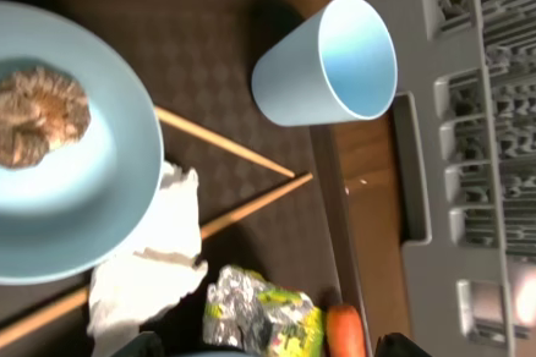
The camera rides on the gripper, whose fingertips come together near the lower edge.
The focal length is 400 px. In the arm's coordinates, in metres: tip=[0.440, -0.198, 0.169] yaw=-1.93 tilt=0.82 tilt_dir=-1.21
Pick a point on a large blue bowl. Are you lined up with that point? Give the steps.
Large blue bowl: at (5, 226)
Spot straight below the gripper: (97, 286)
Gap right in the picture ≈ -0.040 m
Gap up in the picture ≈ 0.031 m
Picture right, in the arm's axes = (cos(yaw), sin(yaw)) = (cos(-1.93), sin(-1.93)) = (-0.352, -0.936)
Picture up, in the arm's axes = (-sin(yaw), cos(yaw)) = (0.936, -0.352)
Move = gap right * picture right + gap up * picture up = -0.040 * (-0.352, -0.936) + 0.031 * (0.936, -0.352) = (0.043, 0.027) m
Goal = tip + move = (0.440, -0.198) + (0.043, 0.027) = (0.483, -0.171) m
Distance to move = sqrt(0.043^2 + 0.027^2) = 0.051 m
Lined up (within 0.02 m)? 0.051 >= 0.02, so no
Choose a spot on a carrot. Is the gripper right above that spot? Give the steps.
Carrot: at (345, 324)
Spot straight below the gripper: (97, 286)
Gap right in the picture ≈ 0.197 m
Gap up in the picture ≈ -0.046 m
Picture right, in the arm's axes = (cos(yaw), sin(yaw)) = (cos(-1.93), sin(-1.93)) = (-0.352, -0.936)
Picture up, in the arm's axes = (-sin(yaw), cos(yaw)) = (0.936, -0.352)
Move = gap right * picture right + gap up * picture up = 0.197 * (-0.352, -0.936) + (-0.046) * (0.936, -0.352) = (-0.112, -0.168) m
Goal = tip + move = (0.440, -0.198) + (-0.112, -0.168) = (0.328, -0.366) m
Distance to move = sqrt((-0.112)^2 + (-0.168)^2) = 0.202 m
Lined up (within 0.02 m)? 0.202 >= 0.02, so no
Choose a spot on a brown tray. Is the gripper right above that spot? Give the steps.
Brown tray: at (192, 37)
Spot straight below the gripper: (97, 286)
Gap right in the picture ≈ 0.063 m
Gap up in the picture ≈ 0.162 m
Picture right, in the arm's axes = (cos(yaw), sin(yaw)) = (cos(-1.93), sin(-1.93)) = (-0.352, -0.936)
Picture up, in the arm's axes = (-sin(yaw), cos(yaw)) = (0.936, -0.352)
Move = gap right * picture right + gap up * picture up = 0.063 * (-0.352, -0.936) + 0.162 * (0.936, -0.352) = (0.129, -0.116) m
Goal = tip + move = (0.440, -0.198) + (0.129, -0.116) = (0.569, -0.314) m
Distance to move = sqrt(0.129^2 + (-0.116)^2) = 0.173 m
Lined up (within 0.02 m)? 0.173 >= 0.02, so no
